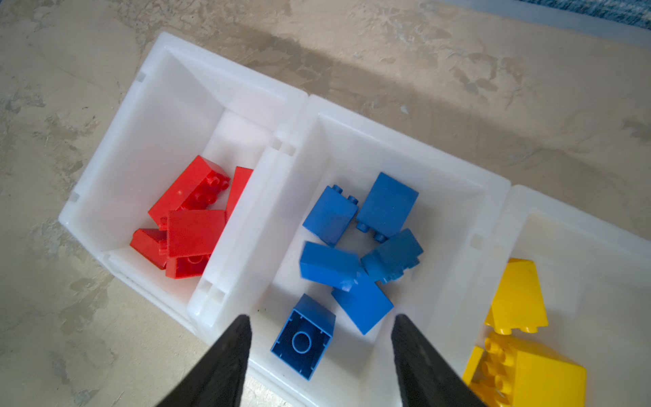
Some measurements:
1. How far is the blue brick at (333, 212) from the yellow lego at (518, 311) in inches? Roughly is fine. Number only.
6
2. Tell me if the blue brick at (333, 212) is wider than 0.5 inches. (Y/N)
Y
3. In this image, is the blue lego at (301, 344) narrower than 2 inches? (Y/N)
Y
